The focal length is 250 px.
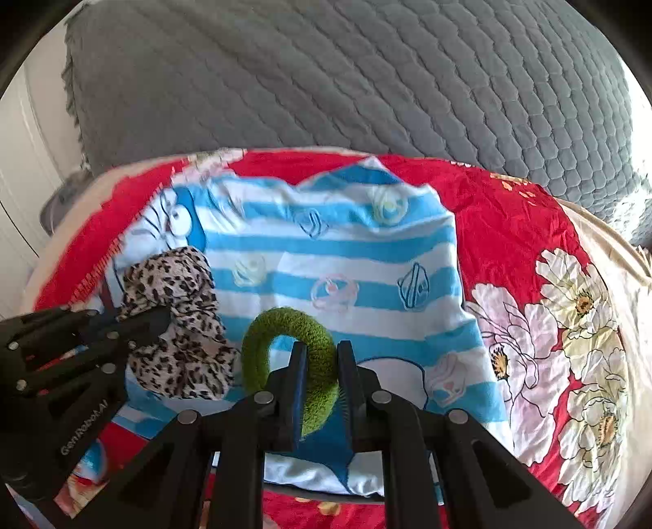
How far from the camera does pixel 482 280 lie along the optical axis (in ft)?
0.638

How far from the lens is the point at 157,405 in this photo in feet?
0.457

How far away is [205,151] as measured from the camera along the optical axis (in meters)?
0.406

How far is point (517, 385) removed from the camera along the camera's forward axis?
0.138m

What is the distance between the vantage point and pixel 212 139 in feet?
1.266

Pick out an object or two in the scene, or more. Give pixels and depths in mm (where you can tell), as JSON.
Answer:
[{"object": "fuzzy green ring scrunchie", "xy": [285, 338]}, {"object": "white wardrobe", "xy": [25, 163]}, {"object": "leopard scrunchie", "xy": [179, 326], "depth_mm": 133}, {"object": "red floral bedspread", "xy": [522, 228], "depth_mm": 219}]

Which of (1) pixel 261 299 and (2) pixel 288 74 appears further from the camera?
(2) pixel 288 74

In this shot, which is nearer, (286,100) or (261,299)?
(261,299)

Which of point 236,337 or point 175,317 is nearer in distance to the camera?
point 175,317

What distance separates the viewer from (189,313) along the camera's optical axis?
131 mm

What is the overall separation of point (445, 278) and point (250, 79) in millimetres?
421

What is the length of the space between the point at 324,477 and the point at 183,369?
0.323 feet

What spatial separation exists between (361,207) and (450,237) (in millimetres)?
77

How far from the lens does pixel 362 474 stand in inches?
3.92

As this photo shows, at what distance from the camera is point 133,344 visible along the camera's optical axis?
0.337 feet

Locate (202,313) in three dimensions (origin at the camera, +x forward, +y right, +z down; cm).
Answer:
(13.6, -7.2, 1.7)

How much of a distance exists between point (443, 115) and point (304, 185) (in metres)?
0.296

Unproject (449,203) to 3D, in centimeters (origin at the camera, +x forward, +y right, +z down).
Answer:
(24.5, 14.1, -9.1)
